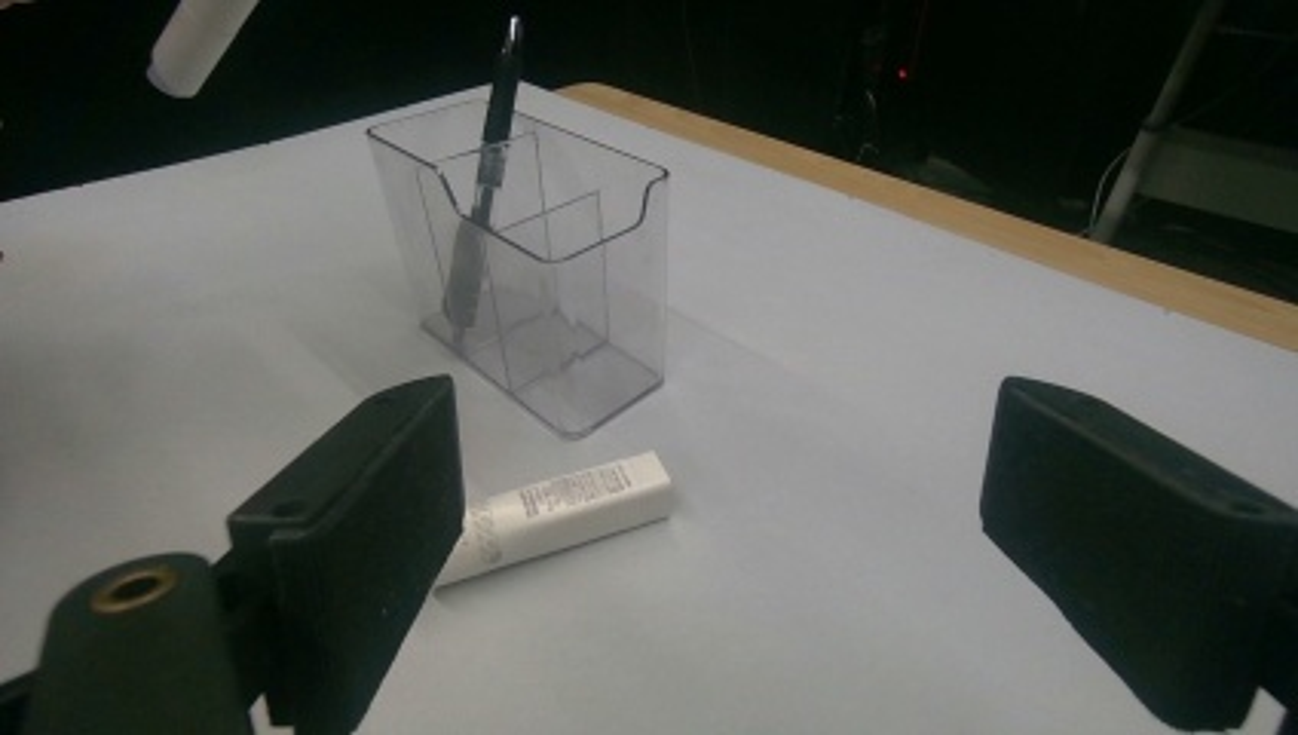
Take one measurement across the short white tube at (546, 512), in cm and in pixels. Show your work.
True size ~ 2.4 cm
Edge pixels: (537, 482), (558, 549)
Apparent size = sqrt((558 - 537)**2 + (549 - 482)**2) = 70 px
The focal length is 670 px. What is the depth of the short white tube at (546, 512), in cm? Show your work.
Distance from the camera = focal length * true size / apparent size = 670 * 2.4 / 70 = 23.0 cm
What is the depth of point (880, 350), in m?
0.330
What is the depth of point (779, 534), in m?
0.244
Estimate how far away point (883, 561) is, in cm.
23.4
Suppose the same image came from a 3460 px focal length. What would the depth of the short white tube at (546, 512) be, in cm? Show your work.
Distance from the camera = focal length * true size / apparent size = 3460 * 2.4 / 70 = 118.6 cm
